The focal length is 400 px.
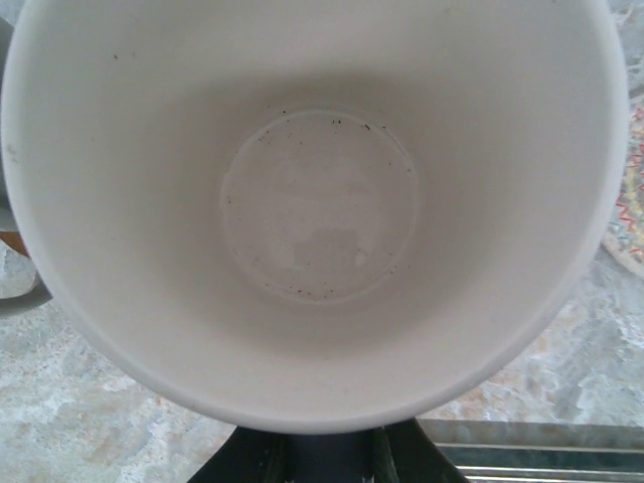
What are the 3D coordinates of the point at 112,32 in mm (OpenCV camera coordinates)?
(-36, -36, 67)

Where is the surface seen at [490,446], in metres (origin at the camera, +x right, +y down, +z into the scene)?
(0.085, 0.101, 0.195)

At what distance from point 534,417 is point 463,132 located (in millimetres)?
175

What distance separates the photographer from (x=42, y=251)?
0.174ft

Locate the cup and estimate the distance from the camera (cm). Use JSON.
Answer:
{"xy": [317, 201], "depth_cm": 13.6}

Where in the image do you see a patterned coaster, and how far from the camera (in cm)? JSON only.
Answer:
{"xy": [632, 201], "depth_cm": 20.3}

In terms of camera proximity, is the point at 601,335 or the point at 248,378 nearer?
the point at 248,378

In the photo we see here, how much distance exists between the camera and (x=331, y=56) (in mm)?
109

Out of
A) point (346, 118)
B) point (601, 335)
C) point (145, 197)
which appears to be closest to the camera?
point (145, 197)

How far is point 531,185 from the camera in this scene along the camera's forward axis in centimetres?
6.7

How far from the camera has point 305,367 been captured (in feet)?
0.219

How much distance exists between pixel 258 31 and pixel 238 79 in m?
0.016

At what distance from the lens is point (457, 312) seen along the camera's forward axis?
68 mm

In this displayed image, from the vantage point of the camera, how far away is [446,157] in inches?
4.25

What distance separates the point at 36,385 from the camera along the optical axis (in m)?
0.212

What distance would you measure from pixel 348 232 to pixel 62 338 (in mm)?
179

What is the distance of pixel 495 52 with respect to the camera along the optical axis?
0.072 metres

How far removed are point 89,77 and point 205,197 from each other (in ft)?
0.184

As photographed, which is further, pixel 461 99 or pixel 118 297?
pixel 461 99
